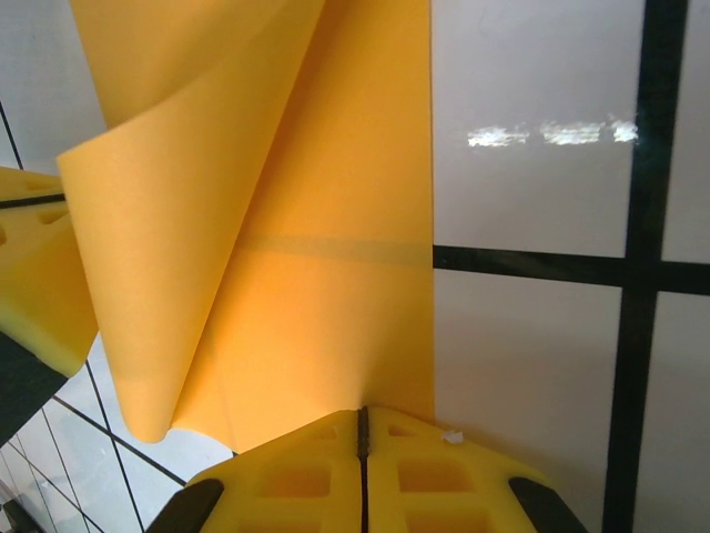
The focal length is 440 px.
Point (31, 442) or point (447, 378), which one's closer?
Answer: Point (447, 378).
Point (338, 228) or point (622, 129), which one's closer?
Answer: Point (622, 129).
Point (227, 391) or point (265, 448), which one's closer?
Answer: Point (265, 448).
